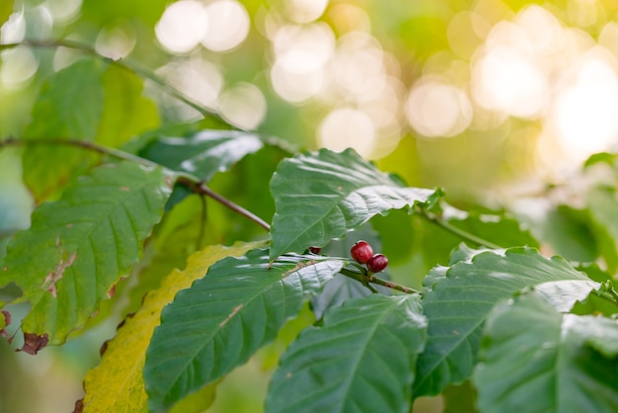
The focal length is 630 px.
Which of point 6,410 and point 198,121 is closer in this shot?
point 198,121

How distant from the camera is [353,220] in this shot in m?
0.51

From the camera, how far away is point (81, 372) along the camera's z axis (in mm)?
2320

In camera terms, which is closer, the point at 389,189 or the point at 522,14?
the point at 389,189

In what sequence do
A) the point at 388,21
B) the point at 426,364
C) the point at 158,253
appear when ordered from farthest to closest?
the point at 388,21 > the point at 158,253 > the point at 426,364

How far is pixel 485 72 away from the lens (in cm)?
403

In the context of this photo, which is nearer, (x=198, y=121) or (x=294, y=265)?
(x=294, y=265)

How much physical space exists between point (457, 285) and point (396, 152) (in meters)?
3.23

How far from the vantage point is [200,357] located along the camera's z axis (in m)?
0.42

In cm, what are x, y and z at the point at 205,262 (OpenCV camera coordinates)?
(-10, 5, 60)

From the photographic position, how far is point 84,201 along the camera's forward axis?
2.20 feet

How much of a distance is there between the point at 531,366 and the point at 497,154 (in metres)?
4.29

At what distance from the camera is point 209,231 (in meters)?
0.80

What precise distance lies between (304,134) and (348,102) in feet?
4.84

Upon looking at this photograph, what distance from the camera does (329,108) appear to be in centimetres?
420

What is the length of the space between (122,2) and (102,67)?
95 centimetres

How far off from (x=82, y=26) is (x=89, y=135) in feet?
4.53

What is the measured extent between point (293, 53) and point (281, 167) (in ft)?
10.5

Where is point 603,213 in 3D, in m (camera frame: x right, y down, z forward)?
(0.48, 0.01, 1.03)

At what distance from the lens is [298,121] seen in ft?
9.60

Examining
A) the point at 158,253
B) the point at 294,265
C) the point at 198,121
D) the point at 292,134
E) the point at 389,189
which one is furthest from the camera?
the point at 292,134

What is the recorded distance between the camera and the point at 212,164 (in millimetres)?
781

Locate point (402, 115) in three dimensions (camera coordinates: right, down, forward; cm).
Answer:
(67, -66, 458)
